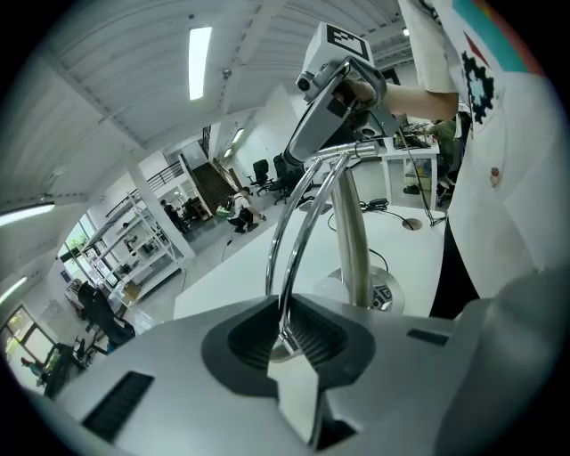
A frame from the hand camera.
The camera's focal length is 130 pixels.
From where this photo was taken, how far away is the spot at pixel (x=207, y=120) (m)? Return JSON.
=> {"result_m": 2.511}
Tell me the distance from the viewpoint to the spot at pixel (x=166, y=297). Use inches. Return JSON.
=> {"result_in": 72.8}
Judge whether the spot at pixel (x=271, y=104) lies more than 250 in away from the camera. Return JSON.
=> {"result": false}
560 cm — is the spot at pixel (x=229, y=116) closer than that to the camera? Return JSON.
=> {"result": true}
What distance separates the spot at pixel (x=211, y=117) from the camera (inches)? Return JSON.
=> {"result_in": 98.7}
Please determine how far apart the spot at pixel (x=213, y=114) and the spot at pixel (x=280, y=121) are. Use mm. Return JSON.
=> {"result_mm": 1802}
